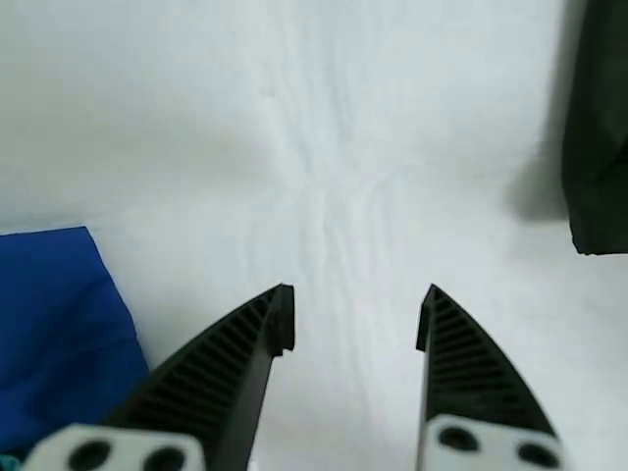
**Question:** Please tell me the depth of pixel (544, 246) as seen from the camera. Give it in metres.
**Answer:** 0.199 metres.

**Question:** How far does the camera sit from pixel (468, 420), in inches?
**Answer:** 3.1 inches.

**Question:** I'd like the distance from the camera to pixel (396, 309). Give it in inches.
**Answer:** 8.4 inches.

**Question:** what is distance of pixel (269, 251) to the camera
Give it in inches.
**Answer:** 8.1 inches.

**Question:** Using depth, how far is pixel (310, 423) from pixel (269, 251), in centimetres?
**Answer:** 10.4 centimetres.

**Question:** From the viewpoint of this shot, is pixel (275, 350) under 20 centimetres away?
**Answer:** Yes.

